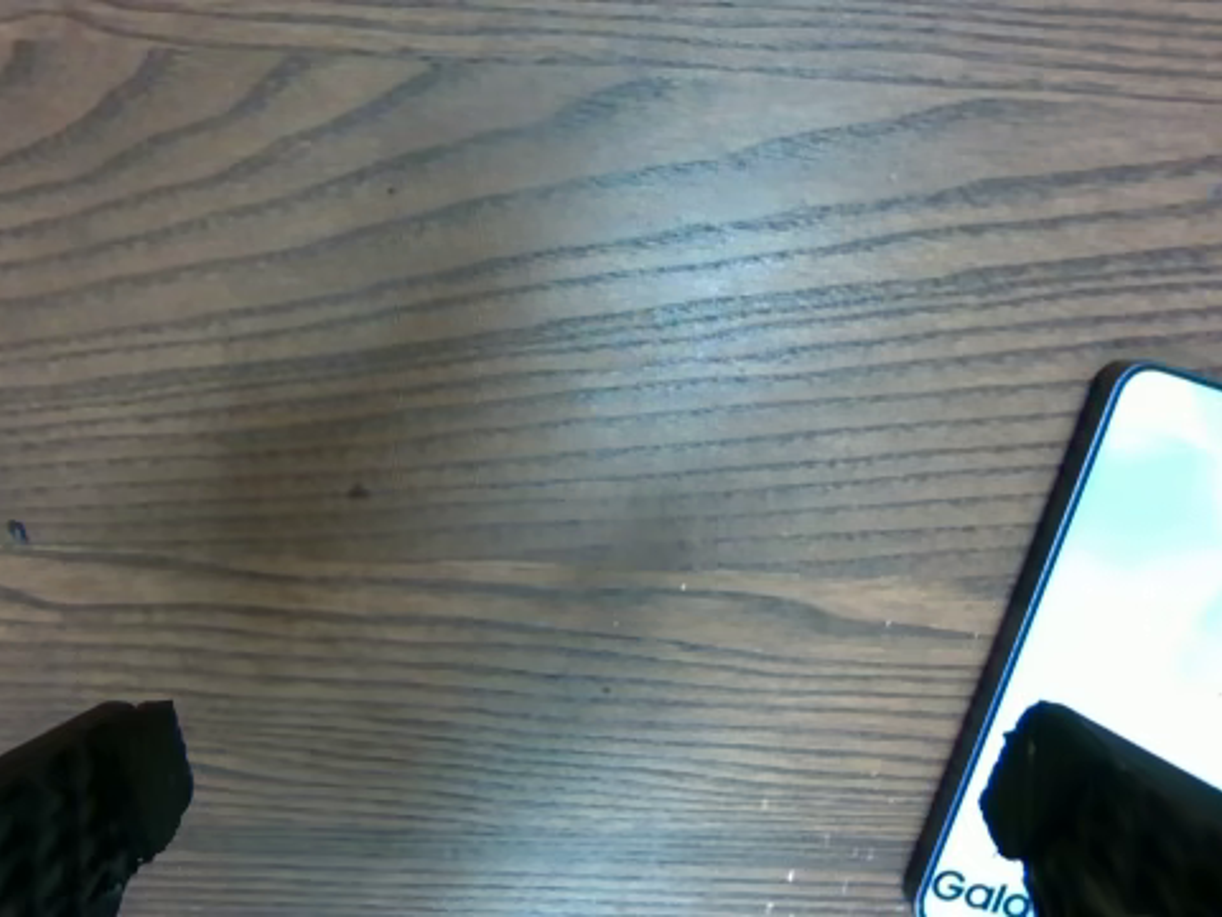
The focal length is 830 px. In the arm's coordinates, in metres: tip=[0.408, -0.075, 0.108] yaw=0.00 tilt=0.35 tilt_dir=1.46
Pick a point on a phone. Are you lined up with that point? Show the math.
Phone: at (1197, 543)
Going straight down, the gripper lands at: (534, 543)
Error right in the picture ~ 0.165 m
Error up in the picture ~ 0.002 m
Picture right, in the arm's axes = (cos(yaw), sin(yaw)) = (cos(0.00), sin(0.00)) = (1.000, 0.000)
Picture up, in the arm's axes = (-sin(yaw), cos(yaw)) = (0.000, 1.000)
Move = error right * picture right + error up * picture up = 0.165 * (1.000, 0.000) + 0.002 * (0.000, 1.000) = (0.165, 0.002) m
Target = tip + move = (0.408, -0.075) + (0.165, 0.002) = (0.573, -0.073) m
Distance to move = sqrt(0.165**2 + 0.002**2) = 0.165 m
Lined up (within 0.02 m)? 0.165 >= 0.02, so no
